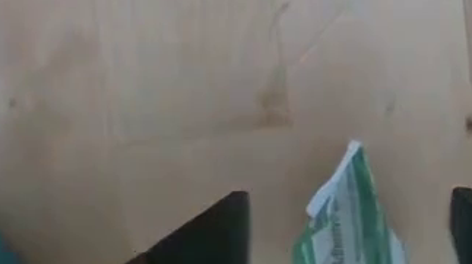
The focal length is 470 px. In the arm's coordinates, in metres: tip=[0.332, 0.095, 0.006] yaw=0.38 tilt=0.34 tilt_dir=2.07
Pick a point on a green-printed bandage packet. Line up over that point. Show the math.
Green-printed bandage packet: pixel (349, 261)
Spot straight below the gripper: (345, 199)
Gap right in the picture: about 0.000 m
Gap up in the picture: about -0.015 m
Picture right, in the arm's axes = (cos(yaw), sin(yaw)) = (cos(0.38), sin(0.38)) = (0.929, 0.371)
Picture up, in the arm's axes = (-sin(yaw), cos(yaw)) = (-0.371, 0.929)
Move = gap right * picture right + gap up * picture up = 0.000 * (0.929, 0.371) + (-0.015) * (-0.371, 0.929) = (0.006, -0.014) m
Goal = tip + move = (0.332, 0.095) + (0.006, -0.014) = (0.338, 0.081) m
Length of the move = sqrt(0.006^2 + (-0.014)^2) = 0.015 m
Lined up before moving (within 0.02 m)? 0.015 < 0.02, so yes
